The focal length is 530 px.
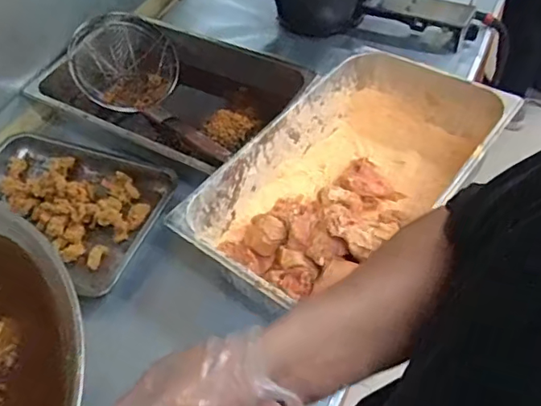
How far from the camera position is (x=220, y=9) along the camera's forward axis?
4.667 ft

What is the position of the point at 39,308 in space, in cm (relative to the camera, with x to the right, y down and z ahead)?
(-24.7, 11.3, 56.7)

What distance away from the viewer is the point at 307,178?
0.997 meters

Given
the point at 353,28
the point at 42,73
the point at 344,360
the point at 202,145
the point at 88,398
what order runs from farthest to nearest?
the point at 353,28
the point at 42,73
the point at 202,145
the point at 88,398
the point at 344,360

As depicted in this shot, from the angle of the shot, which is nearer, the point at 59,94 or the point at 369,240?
the point at 369,240

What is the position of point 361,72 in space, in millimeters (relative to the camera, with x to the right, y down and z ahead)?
(175, -250, 1016)

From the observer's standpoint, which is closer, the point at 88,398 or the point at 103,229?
the point at 88,398

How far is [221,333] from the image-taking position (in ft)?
2.776

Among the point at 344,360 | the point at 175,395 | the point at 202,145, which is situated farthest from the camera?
the point at 202,145

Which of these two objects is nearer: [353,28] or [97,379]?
[97,379]

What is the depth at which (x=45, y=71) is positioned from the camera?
1.101 metres

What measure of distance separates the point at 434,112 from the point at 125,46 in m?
0.683

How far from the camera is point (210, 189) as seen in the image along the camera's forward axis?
2.769 ft

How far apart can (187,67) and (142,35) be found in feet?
0.397

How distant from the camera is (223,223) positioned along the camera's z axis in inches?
35.29

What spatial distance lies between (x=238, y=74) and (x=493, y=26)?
0.627 m

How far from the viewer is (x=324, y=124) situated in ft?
3.343

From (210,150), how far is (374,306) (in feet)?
1.986

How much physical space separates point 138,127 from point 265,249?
17.00 inches

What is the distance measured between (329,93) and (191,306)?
46.4cm

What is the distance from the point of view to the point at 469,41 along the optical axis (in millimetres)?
1192

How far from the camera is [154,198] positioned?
0.999 m

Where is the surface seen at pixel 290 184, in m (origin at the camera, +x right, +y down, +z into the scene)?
(0.037, -0.034, 0.989)
